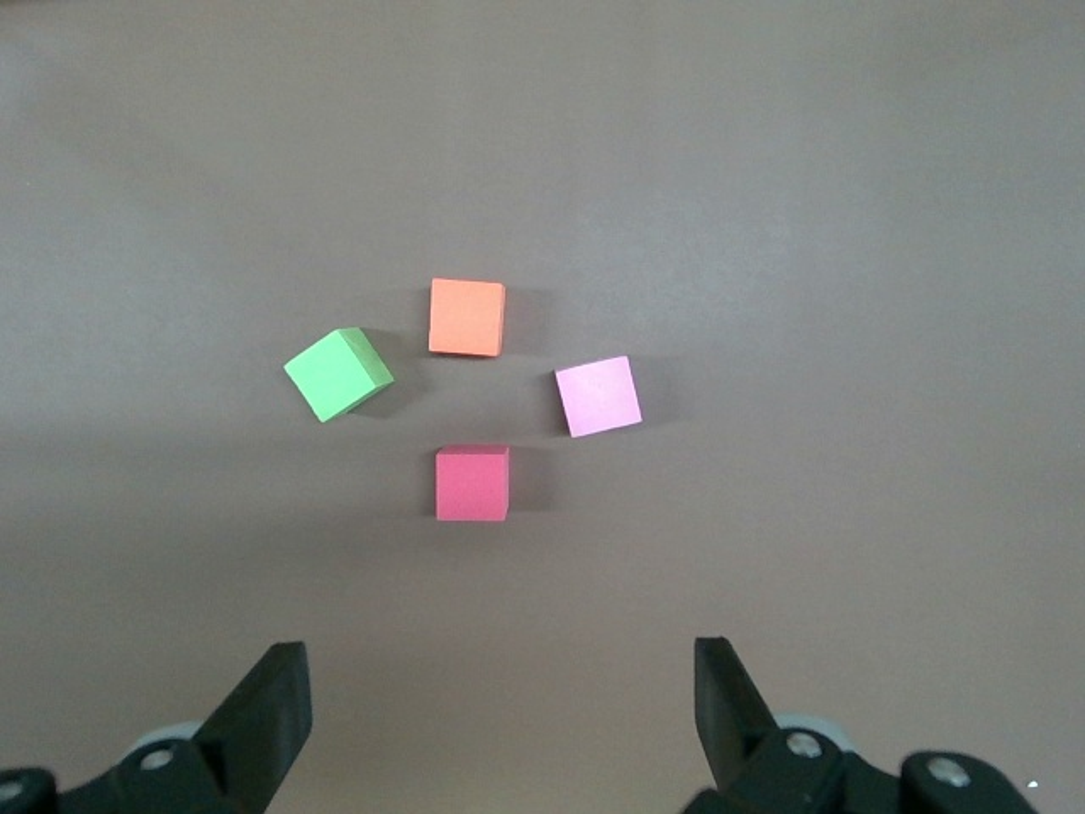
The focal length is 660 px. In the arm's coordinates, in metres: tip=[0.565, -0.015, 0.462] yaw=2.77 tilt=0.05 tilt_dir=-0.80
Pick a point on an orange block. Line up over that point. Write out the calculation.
Orange block: at (465, 306)
Going straight down, the gripper lands at: (552, 425)
Error right in the picture ≈ -0.071 m
Error up in the picture ≈ 0.110 m
Picture right, in the arm's axes = (cos(yaw), sin(yaw)) = (cos(2.77), sin(2.77)) = (-0.932, 0.363)
Picture up, in the arm's axes = (-sin(yaw), cos(yaw)) = (-0.363, -0.932)
Move = error right * picture right + error up * picture up = -0.071 * (-0.932, 0.363) + 0.110 * (-0.363, -0.932) = (0.026, -0.128) m
Goal = tip + move = (0.565, -0.015) + (0.026, -0.128) = (0.591, -0.143) m
Length of the move = sqrt(0.026^2 + (-0.128)^2) = 0.131 m
Lined up before the move (within 0.02 m)? 0.131 >= 0.02, so no
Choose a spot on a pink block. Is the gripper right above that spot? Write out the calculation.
Pink block: at (472, 473)
Going straight down, the gripper lands at: (552, 425)
Error right in the picture ≈ -0.069 m
Error up in the picture ≈ -0.035 m
Picture right, in the arm's axes = (cos(yaw), sin(yaw)) = (cos(2.77), sin(2.77)) = (-0.932, 0.363)
Picture up, in the arm's axes = (-sin(yaw), cos(yaw)) = (-0.363, -0.932)
Move = error right * picture right + error up * picture up = -0.069 * (-0.932, 0.363) + (-0.035) * (-0.363, -0.932) = (0.077, 0.008) m
Goal = tip + move = (0.565, -0.015) + (0.077, 0.008) = (0.642, -0.007) m
Length of the move = sqrt(0.077^2 + 0.008^2) = 0.077 m
Lined up (within 0.02 m)? 0.077 >= 0.02, so no
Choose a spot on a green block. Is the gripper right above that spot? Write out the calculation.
Green block: at (341, 372)
Going straight down, the gripper lands at: (552, 425)
Error right in the picture ≈ -0.178 m
Error up in the picture ≈ 0.055 m
Picture right, in the arm's axes = (cos(yaw), sin(yaw)) = (cos(2.77), sin(2.77)) = (-0.932, 0.363)
Picture up, in the arm's axes = (-sin(yaw), cos(yaw)) = (-0.363, -0.932)
Move = error right * picture right + error up * picture up = -0.178 * (-0.932, 0.363) + 0.055 * (-0.363, -0.932) = (0.146, -0.116) m
Goal = tip + move = (0.565, -0.015) + (0.146, -0.116) = (0.711, -0.131) m
Length of the move = sqrt(0.146^2 + (-0.116)^2) = 0.186 m
Lined up (within 0.02 m)? 0.186 >= 0.02, so no
